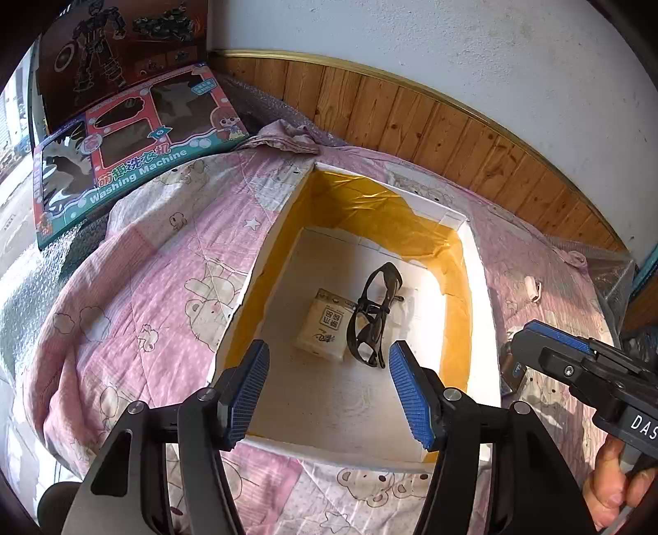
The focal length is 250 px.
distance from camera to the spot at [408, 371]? Around 9.2 cm.
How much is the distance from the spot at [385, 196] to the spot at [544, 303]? It comes to 48.2 cm.
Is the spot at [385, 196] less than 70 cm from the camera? yes
